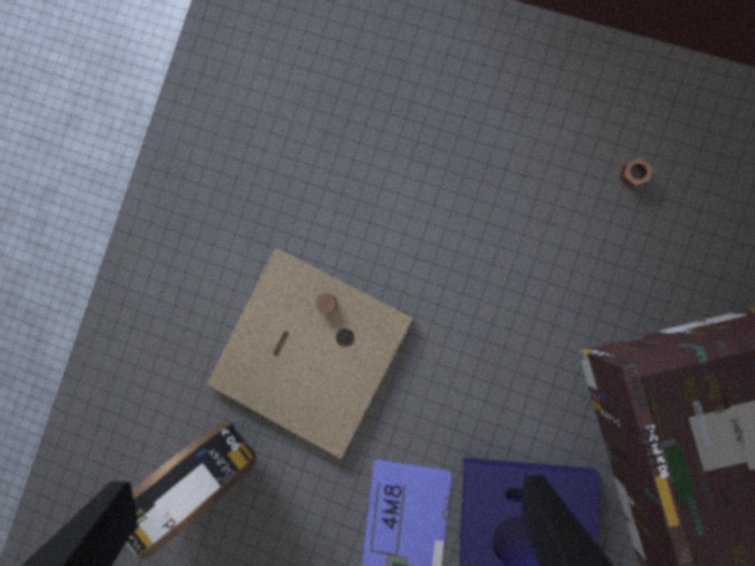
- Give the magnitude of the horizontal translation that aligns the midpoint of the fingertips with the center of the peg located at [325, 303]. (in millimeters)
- 61mm
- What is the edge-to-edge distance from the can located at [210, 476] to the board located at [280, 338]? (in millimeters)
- 15mm
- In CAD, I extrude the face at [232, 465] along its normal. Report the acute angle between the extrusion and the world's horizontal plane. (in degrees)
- 21 deg
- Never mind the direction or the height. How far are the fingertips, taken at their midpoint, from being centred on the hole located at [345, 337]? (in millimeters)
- 36mm
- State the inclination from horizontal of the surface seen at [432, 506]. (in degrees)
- 0 deg
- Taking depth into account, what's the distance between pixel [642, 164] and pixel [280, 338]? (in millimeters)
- 269mm
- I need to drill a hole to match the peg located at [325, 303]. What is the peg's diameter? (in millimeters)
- 13mm
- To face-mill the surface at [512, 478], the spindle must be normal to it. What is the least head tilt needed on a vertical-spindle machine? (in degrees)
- 0 deg
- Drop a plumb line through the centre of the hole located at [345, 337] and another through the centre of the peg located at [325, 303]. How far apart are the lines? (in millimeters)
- 27mm
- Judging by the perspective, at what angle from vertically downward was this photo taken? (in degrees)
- 6 deg
